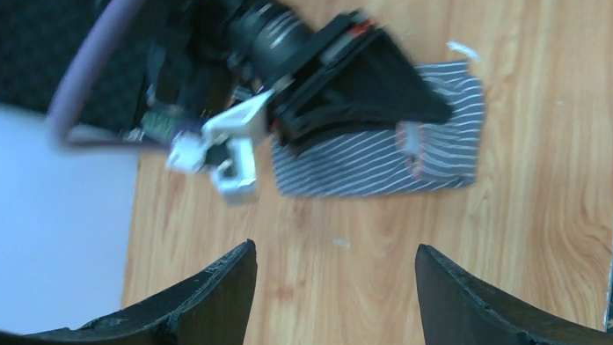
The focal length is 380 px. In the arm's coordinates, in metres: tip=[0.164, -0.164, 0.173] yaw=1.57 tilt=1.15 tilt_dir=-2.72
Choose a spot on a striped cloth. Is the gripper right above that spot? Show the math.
Striped cloth: pixel (419, 157)
Going straight down, the gripper lands at: (490, 248)
Error right in the image ≈ -0.041 m
Error up in the image ≈ 0.067 m
Image right, in the arm's axes = (cos(yaw), sin(yaw)) = (cos(1.57), sin(1.57)) = (0.001, 1.000)
Image up, in the arm's axes = (-sin(yaw), cos(yaw)) = (-1.000, 0.001)
Move = error right × image right + error up × image up = -0.041 × (0.001, 1.000) + 0.067 × (-1.000, 0.001) = (-0.067, -0.041) m
Target = tip + move = (0.164, -0.164) + (-0.067, -0.041) = (0.097, -0.205) m
Length of the move = √((-0.067)² + (-0.041)²) = 0.079 m
Lined up (within 0.02 m)? 0.079 ≥ 0.02, so no
